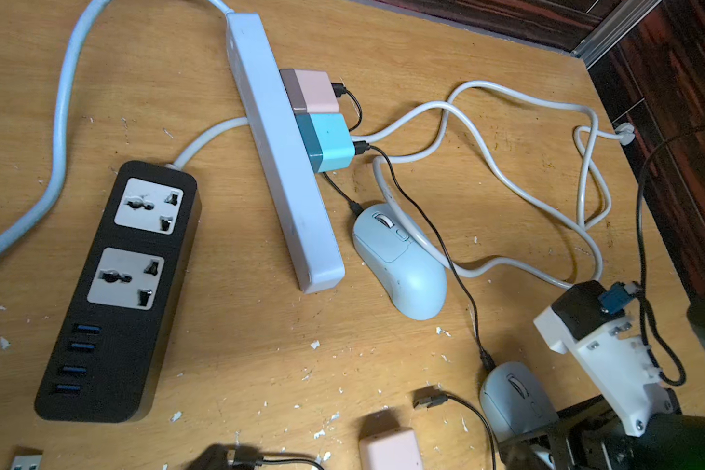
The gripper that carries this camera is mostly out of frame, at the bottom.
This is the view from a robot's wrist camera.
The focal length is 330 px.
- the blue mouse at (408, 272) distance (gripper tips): 188 millimeters
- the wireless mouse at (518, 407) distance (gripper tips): 233 millimeters
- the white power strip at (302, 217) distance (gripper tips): 174 millimeters
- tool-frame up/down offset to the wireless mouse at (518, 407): 132 millimeters down
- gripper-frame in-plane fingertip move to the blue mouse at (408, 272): 40 millimeters right, 33 millimeters down
